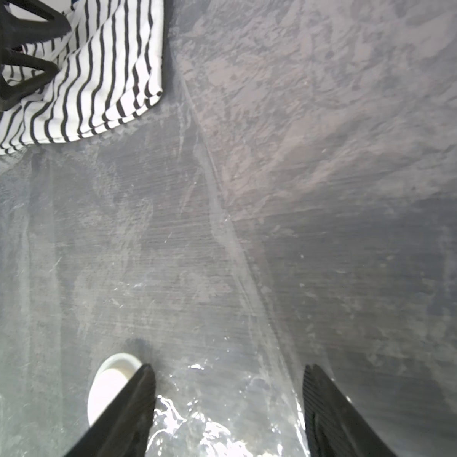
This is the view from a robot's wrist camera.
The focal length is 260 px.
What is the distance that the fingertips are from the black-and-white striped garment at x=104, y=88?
approximately 10.6 inches

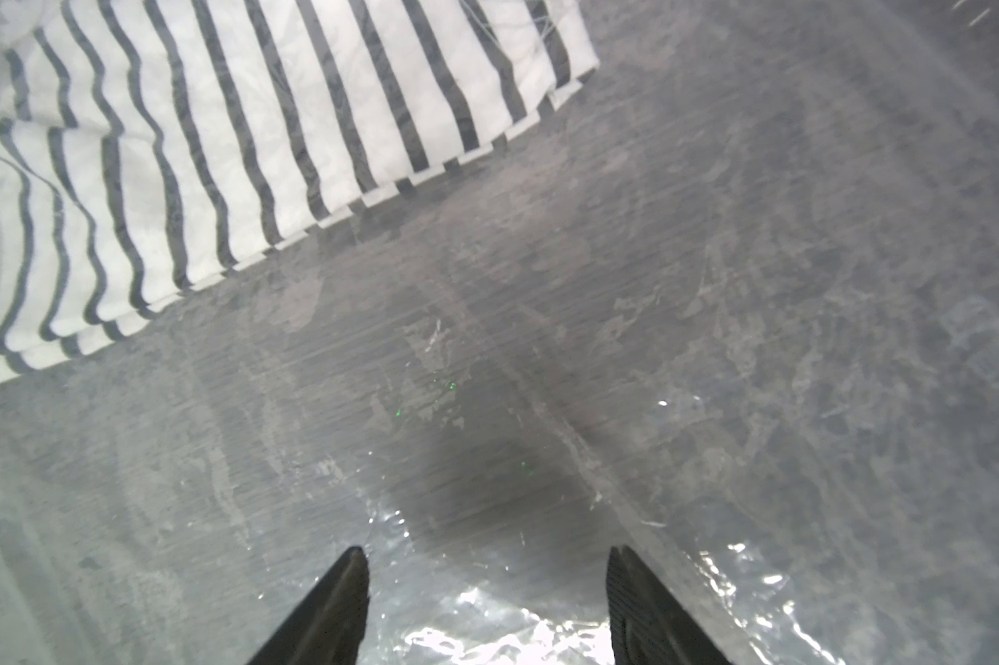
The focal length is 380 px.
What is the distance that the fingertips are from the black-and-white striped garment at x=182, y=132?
approximately 7.2 inches

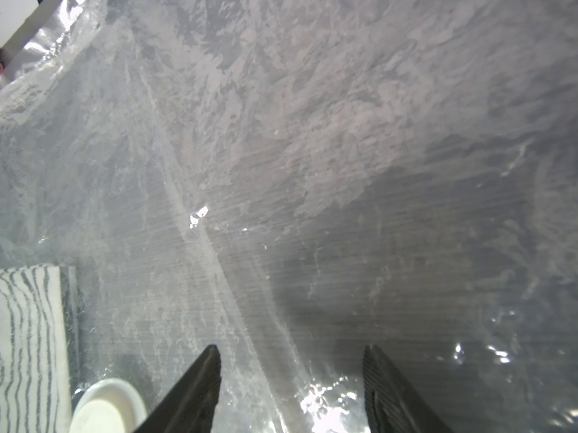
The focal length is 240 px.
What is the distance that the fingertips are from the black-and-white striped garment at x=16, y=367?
approximately 11.6 inches

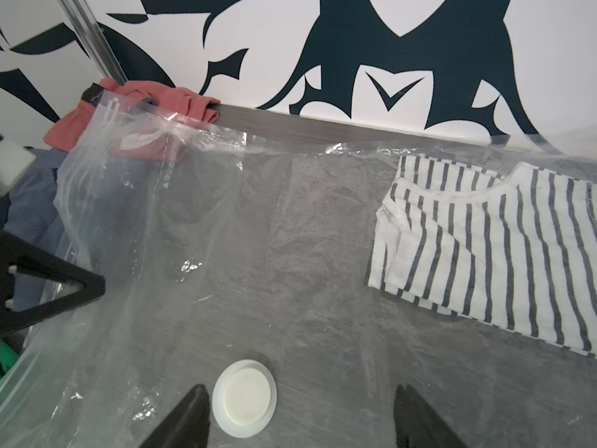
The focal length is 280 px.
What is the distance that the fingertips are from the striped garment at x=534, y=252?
approximately 11.8 inches

